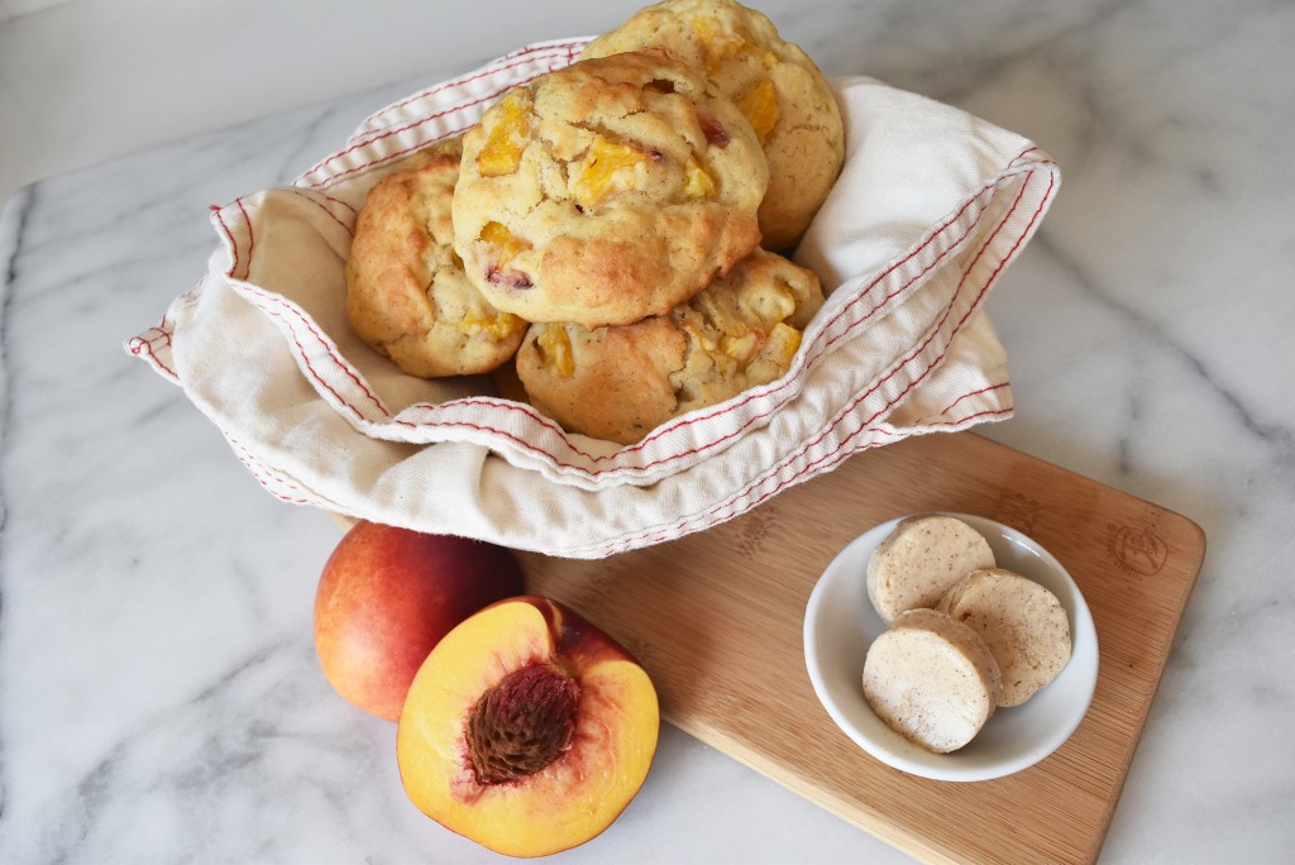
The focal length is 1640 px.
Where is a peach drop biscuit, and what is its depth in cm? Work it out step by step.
Location: (606, 192)
Endpoints: (455, 238), (759, 143)
Size in pixels = √((759 − 455)² + (238 − 143)²) = 318 px
Actual size ≈ 8.8 cm
Distance = focal length × actual size ÷ size in pixels = 1640 × 8.8 ÷ 318 = 45.4 cm
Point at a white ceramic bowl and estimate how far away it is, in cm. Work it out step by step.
Location: (1007, 726)
Endpoints: (804, 631), (1092, 698)
Size in pixels = √((1092 − 804)² + (698 − 631)²) = 296 px
Actual size ≈ 8.2 cm
Distance = focal length × actual size ÷ size in pixels = 1640 × 8.2 ÷ 296 = 45.4 cm
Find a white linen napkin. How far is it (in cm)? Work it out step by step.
Location: (522, 460)
Endpoints: (141, 357), (988, 291)
Size in pixels = √((988 − 141)² + (357 − 291)²) = 850 px
Actual size ≈ 24.7 cm
Distance = focal length × actual size ÷ size in pixels = 1640 × 24.7 ÷ 850 = 47.7 cm
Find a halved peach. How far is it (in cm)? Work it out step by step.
Location: (526, 727)
Endpoints: (407, 791), (645, 670)
Size in pixels = √((645 − 407)² + (791 − 670)²) = 267 px
Actual size ≈ 7.5 cm
Distance = focal length × actual size ÷ size in pixels = 1640 × 7.5 ÷ 267 = 46.1 cm
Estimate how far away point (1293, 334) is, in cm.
55.0
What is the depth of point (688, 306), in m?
0.47
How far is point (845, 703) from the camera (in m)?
0.45
